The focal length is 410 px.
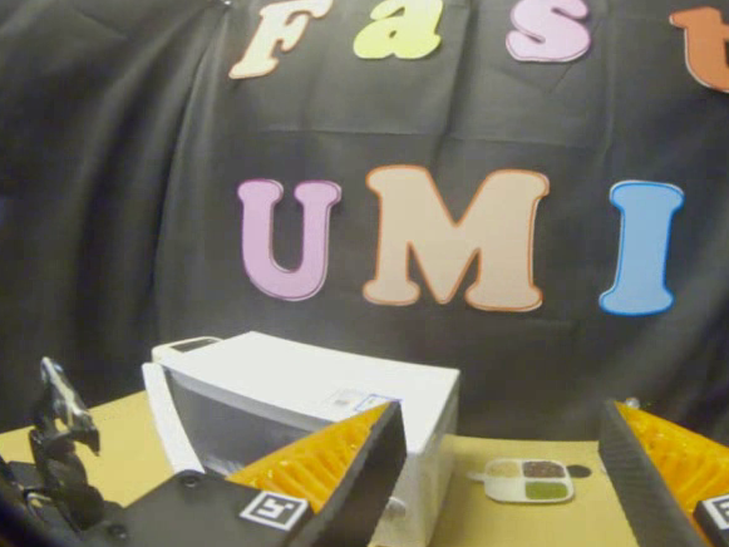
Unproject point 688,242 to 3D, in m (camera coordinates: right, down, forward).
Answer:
(0.670, -0.062, 0.648)

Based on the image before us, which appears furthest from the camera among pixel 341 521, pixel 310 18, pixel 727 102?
pixel 310 18

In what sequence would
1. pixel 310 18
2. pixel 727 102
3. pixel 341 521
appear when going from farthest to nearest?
pixel 310 18 → pixel 727 102 → pixel 341 521

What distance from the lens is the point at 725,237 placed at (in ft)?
1.970

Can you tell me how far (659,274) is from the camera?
0.676 m

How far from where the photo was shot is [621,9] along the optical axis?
0.639 meters

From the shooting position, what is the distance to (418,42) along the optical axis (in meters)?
0.829

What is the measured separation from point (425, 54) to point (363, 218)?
0.466m

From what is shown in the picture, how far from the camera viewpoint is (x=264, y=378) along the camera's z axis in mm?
611

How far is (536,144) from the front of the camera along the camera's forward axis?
0.752m

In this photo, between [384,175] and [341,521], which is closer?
[341,521]

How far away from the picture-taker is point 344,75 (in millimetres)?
901

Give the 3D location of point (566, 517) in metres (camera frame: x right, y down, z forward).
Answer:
(0.292, 0.501, 0.523)

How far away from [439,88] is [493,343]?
0.652 m

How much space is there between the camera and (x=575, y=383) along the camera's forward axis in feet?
2.500

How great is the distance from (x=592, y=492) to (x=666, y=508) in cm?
74.3

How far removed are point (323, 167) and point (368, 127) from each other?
0.482ft

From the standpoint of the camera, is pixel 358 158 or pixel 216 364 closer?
pixel 216 364

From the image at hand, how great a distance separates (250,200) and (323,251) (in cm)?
26.0

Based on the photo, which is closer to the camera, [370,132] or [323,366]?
[323,366]

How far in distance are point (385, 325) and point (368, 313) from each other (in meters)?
0.050

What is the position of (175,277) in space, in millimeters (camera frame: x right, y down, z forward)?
(-582, 29, 1119)

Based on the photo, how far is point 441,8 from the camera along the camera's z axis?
80.6cm
